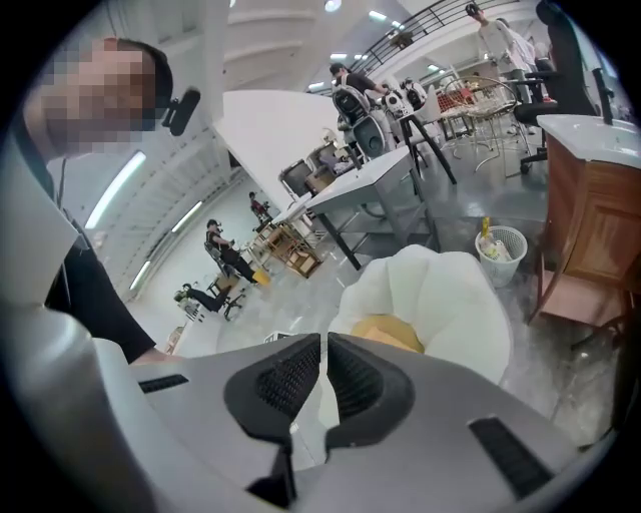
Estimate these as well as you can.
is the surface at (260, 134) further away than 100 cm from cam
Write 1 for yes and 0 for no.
1
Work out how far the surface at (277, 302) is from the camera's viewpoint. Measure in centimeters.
It's roughly 194 cm from the lens.
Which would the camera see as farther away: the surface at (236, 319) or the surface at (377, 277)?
the surface at (236, 319)
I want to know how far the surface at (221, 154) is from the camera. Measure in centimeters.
Looks like 255 cm.
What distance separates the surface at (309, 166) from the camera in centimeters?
270 cm or so.
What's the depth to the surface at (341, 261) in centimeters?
The depth is 175 cm.
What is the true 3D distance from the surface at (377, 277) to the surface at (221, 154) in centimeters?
Estimated: 389 cm.
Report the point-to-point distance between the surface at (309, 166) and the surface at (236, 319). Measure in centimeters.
Close to 315 cm.
